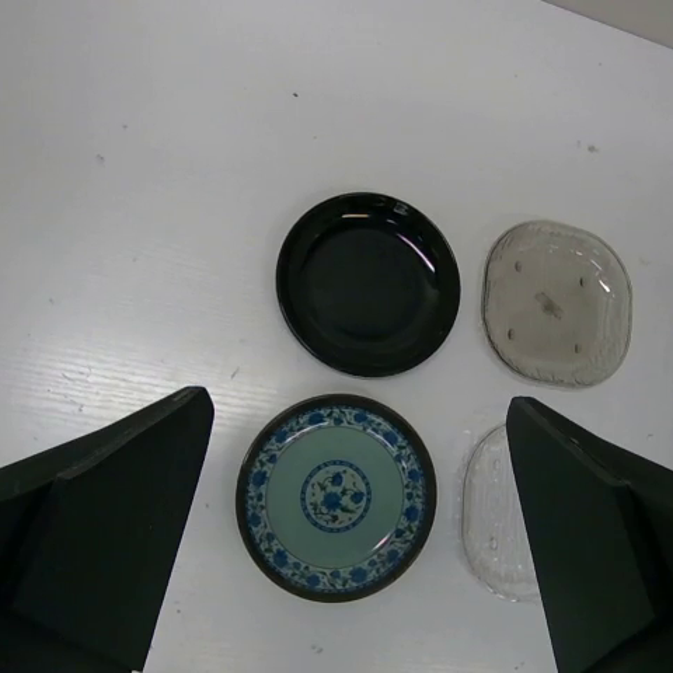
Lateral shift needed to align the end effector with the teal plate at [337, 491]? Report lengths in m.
0.026 m to the left
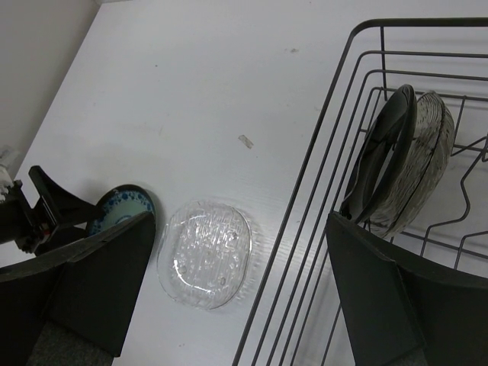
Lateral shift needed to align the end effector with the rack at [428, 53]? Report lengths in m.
0.205 m to the right
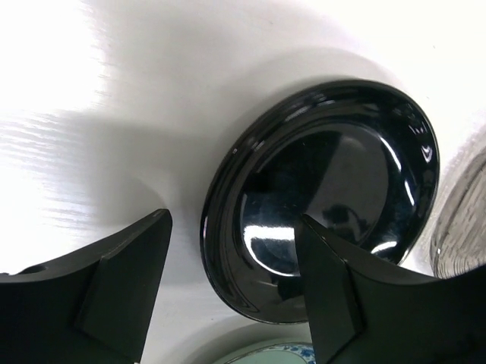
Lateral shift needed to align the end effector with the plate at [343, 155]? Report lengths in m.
0.061 m to the right
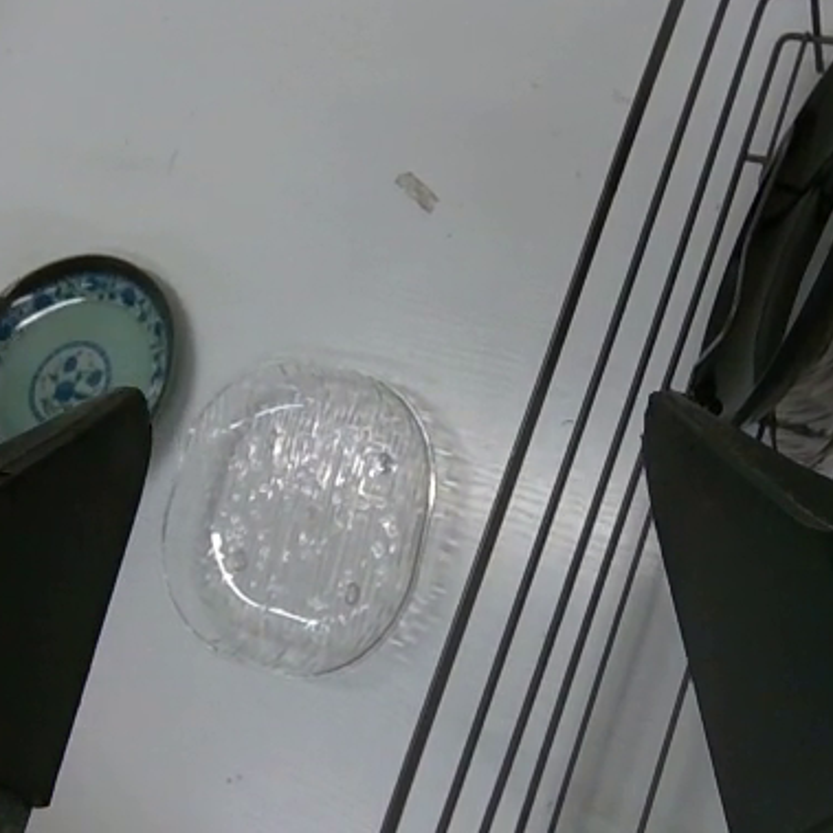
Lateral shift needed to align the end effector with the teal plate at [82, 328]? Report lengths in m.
0.200 m to the left
